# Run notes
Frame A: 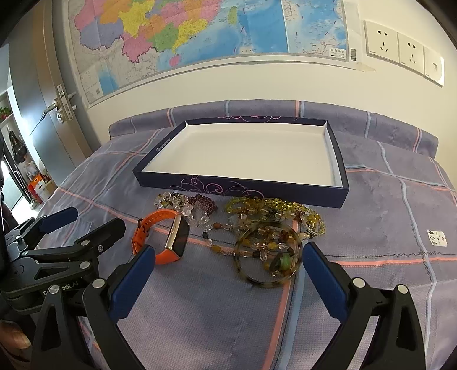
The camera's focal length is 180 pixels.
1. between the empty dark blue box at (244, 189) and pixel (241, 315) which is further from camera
the empty dark blue box at (244, 189)
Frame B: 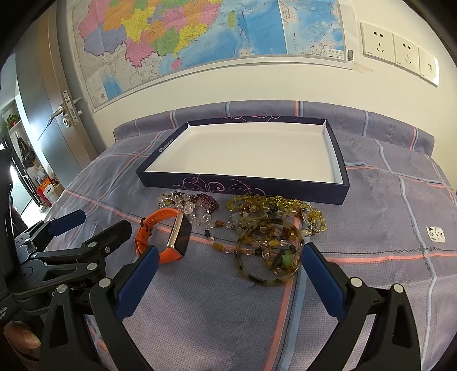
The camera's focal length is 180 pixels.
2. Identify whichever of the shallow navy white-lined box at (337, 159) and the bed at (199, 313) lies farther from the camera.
the shallow navy white-lined box
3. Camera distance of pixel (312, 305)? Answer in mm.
111 mm
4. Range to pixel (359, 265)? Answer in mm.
121 mm
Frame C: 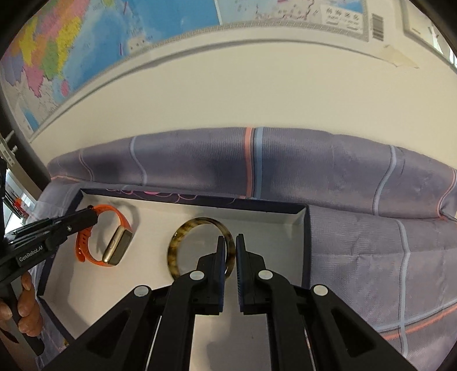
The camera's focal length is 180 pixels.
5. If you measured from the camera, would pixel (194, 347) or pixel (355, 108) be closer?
pixel (194, 347)
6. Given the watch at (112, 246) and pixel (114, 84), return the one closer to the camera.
the watch at (112, 246)
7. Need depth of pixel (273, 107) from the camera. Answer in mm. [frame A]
371 mm
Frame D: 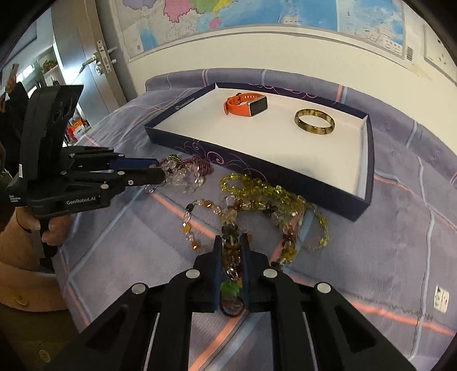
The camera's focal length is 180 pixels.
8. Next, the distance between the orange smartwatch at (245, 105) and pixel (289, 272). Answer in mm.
227 mm
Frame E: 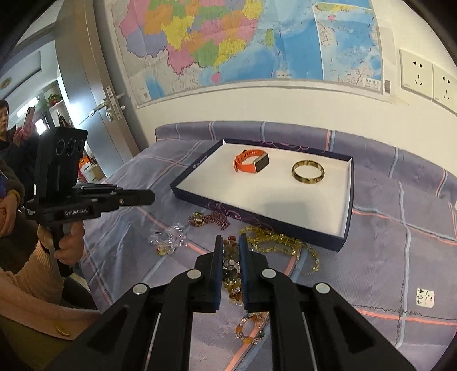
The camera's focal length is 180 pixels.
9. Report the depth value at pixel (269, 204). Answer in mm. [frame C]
134 mm
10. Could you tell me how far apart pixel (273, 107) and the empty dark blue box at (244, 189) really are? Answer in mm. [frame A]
256 mm
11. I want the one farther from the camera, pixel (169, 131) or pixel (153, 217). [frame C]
pixel (169, 131)
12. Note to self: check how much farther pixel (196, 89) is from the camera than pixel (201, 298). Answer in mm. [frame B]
257 mm
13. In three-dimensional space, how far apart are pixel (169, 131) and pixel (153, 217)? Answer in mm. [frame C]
110 mm
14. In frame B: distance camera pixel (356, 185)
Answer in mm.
191 mm
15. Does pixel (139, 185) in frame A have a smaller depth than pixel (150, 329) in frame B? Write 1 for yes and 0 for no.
0
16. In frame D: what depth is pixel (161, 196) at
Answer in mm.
181 mm
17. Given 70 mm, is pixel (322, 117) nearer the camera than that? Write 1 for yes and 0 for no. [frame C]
0
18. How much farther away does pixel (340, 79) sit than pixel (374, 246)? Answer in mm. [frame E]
73 mm
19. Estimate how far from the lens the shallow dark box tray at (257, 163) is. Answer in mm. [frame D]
154 mm
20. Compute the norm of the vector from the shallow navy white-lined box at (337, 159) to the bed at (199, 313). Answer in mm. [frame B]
243 mm
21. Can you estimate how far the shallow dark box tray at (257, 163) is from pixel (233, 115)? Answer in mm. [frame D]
145 mm
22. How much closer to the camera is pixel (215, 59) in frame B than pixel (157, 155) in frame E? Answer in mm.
171 mm
